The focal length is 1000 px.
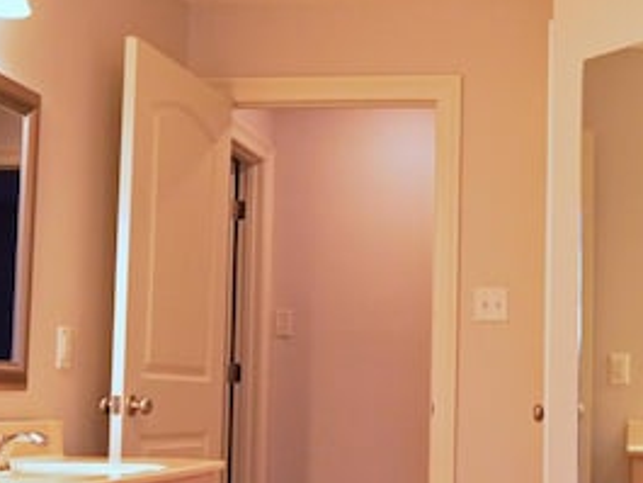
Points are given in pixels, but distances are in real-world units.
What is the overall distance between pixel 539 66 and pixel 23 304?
188 centimetres

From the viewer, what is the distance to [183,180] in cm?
334

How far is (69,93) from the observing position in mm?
3027

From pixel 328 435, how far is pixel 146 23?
6.47ft

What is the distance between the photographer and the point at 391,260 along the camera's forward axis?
4584 millimetres

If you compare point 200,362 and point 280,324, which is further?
point 280,324

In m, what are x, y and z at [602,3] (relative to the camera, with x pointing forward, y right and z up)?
(2.84, 0.81, 0.69)

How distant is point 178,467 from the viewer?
2.42 meters

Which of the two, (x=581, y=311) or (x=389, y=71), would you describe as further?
(x=389, y=71)

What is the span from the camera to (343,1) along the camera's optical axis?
3702mm

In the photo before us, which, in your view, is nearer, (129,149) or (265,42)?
(129,149)

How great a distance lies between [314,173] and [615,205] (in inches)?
86.3

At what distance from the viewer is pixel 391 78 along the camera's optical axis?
3637 millimetres

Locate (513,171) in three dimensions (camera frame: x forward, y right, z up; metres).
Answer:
(3.47, 0.67, 0.25)

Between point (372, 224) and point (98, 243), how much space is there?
1.72 m

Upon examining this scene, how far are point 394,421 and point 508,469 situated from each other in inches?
45.7

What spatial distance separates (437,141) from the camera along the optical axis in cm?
356

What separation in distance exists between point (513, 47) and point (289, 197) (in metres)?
1.54

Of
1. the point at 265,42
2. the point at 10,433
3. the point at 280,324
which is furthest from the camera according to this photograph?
the point at 280,324

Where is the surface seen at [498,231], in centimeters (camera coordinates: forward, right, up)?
(346, 62, 4)

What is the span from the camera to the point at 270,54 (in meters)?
3.79

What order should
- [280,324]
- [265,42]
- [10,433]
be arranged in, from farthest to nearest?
[280,324]
[265,42]
[10,433]

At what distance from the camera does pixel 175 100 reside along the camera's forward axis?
10.8ft
